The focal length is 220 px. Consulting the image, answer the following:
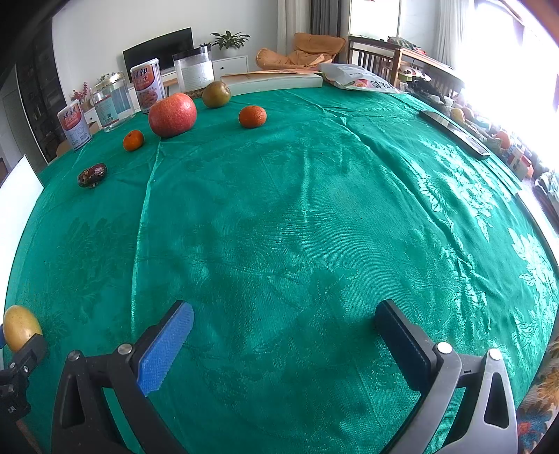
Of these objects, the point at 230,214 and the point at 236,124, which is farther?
the point at 236,124

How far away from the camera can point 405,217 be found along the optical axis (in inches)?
6.03

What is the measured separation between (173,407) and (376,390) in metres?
0.11

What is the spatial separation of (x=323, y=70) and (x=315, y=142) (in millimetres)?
339

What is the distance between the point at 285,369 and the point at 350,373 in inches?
1.32

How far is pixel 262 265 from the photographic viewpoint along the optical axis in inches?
5.15

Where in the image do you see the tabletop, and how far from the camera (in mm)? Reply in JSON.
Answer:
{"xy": [314, 209], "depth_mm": 158}

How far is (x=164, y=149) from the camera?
0.741 feet

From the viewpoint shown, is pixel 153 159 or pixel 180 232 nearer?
pixel 180 232

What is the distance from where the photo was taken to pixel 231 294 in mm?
120

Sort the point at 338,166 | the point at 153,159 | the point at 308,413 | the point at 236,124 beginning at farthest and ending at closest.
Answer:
1. the point at 236,124
2. the point at 153,159
3. the point at 338,166
4. the point at 308,413

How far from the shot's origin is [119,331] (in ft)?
0.33

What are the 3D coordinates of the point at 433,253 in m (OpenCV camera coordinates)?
(0.114, 0.010, 0.133)

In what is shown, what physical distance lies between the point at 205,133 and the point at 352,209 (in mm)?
211

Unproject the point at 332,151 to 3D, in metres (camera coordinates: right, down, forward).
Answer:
(0.052, -0.093, 0.207)

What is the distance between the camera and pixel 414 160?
0.20 metres

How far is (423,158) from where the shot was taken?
0.21 m

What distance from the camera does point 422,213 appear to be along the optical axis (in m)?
0.16
